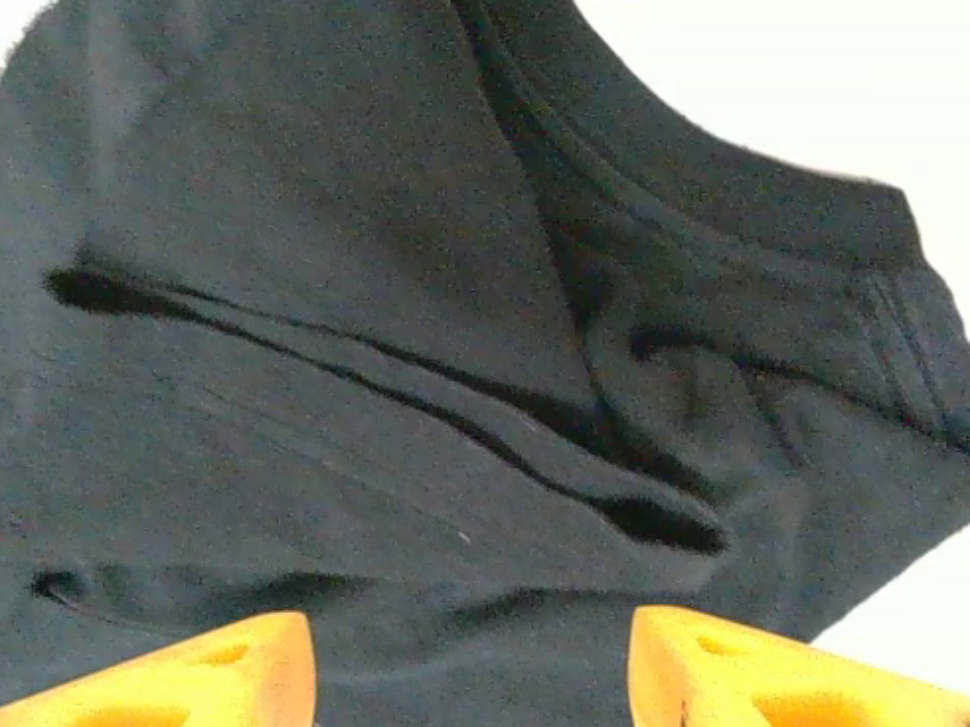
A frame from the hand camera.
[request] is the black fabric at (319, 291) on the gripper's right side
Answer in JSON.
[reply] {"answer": false}
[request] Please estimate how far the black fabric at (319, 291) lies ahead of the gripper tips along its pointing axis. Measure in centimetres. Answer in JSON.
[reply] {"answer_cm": 11.6}
